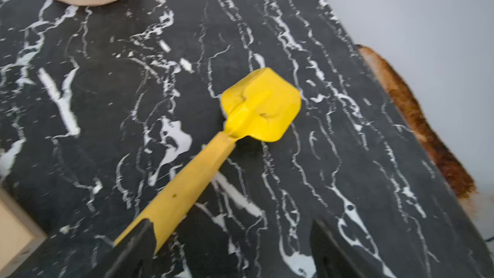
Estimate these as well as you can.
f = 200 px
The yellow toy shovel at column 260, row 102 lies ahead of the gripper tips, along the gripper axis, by 104mm.
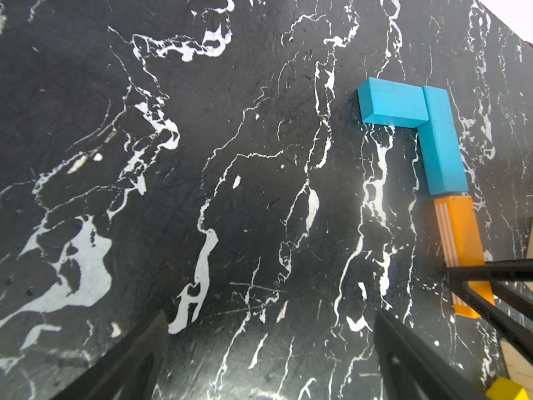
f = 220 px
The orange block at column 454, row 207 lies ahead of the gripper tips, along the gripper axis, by 94mm.
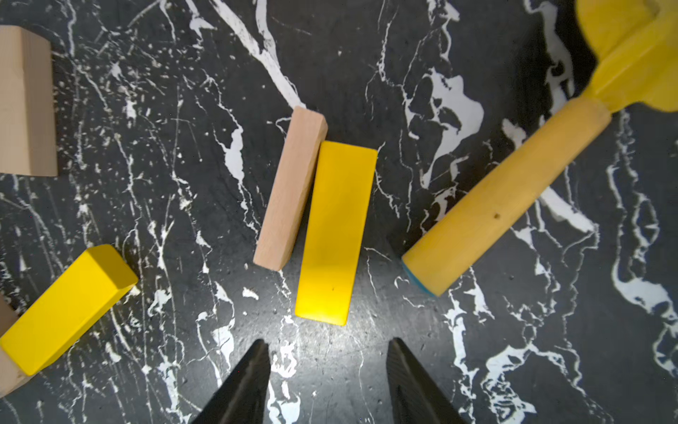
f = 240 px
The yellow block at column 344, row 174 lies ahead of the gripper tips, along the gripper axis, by 53mm.
